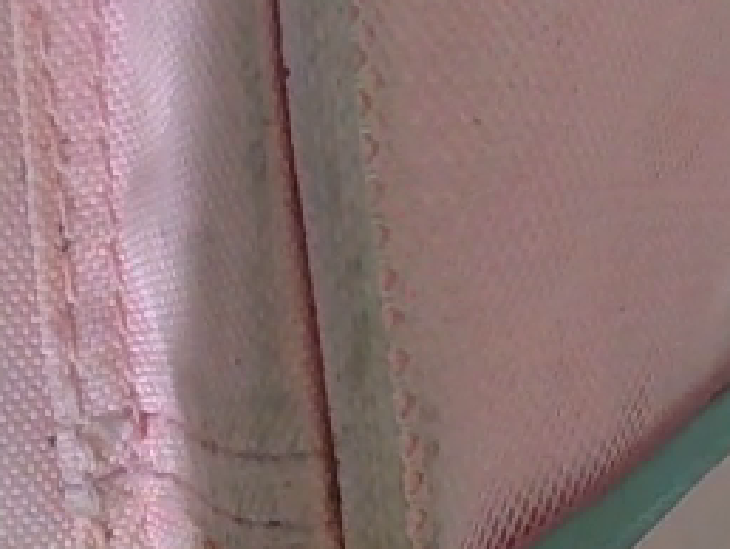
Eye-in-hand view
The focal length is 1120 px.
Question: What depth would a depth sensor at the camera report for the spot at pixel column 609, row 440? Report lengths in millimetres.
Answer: 124 millimetres

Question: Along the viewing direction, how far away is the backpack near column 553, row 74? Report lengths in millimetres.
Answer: 107 millimetres

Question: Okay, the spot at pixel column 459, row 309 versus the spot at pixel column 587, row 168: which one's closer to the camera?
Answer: The spot at pixel column 459, row 309

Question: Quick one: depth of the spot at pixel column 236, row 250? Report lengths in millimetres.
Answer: 81 millimetres

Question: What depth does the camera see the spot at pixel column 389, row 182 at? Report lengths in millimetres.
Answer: 81 millimetres

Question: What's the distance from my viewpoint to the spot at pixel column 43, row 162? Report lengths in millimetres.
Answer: 96 millimetres

